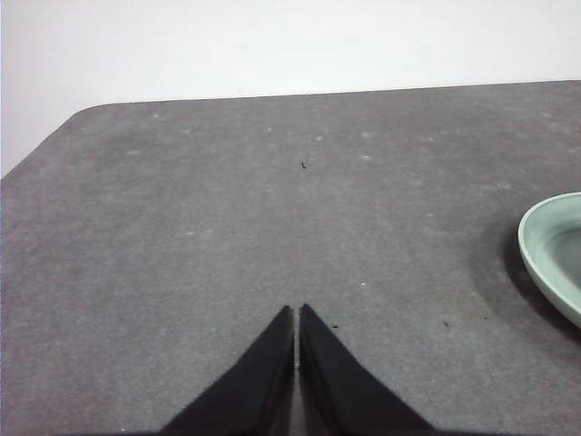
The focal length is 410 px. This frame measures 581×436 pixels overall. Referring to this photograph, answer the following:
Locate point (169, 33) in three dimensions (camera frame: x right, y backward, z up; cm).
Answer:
(-19.6, -63.4, 28.4)

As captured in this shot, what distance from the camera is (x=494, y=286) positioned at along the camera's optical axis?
0.299 metres

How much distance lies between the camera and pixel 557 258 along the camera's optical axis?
12.64 inches

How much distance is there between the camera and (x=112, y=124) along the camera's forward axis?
24.01 inches

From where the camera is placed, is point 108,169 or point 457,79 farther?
point 457,79

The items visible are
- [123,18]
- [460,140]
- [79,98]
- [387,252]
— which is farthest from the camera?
[79,98]

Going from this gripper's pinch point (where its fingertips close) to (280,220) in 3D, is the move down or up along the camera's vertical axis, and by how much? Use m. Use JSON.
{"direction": "up", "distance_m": 0.028}

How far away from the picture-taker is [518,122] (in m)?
0.566

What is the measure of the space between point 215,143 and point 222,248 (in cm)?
23.2

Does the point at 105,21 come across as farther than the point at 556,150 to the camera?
Yes

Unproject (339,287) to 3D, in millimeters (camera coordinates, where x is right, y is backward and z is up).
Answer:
(31, -303, -51)

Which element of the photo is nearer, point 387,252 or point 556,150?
point 387,252

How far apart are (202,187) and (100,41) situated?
0.368 metres

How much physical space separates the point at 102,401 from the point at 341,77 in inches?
23.46

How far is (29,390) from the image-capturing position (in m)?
0.238

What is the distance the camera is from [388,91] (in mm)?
706

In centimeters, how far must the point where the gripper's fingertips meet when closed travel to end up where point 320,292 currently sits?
17.8

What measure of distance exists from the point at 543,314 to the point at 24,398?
32.3 centimetres

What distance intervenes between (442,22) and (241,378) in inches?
27.80

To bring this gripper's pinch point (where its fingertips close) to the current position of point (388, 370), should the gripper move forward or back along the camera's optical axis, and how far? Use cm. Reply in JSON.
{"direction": "forward", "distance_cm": 12.0}

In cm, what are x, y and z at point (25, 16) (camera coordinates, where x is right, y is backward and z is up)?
(-40.0, -60.5, 29.8)

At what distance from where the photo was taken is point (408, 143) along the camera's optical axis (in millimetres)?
520

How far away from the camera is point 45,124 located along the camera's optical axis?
693mm

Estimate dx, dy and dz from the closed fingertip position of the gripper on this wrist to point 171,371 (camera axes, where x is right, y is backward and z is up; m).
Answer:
(-0.076, -0.124, -0.061)

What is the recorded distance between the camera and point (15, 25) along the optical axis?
610mm

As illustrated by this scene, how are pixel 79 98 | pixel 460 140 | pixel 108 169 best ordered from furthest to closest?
pixel 79 98
pixel 460 140
pixel 108 169

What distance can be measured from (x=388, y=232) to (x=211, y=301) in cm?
16.2
